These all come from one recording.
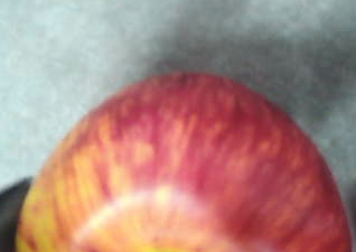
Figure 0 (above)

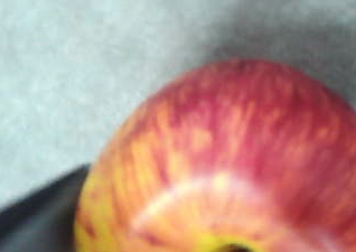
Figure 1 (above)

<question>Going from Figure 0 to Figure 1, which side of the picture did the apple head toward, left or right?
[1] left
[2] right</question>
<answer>2</answer>
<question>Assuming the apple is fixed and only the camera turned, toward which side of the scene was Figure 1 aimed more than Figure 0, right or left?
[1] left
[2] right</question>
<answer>1</answer>
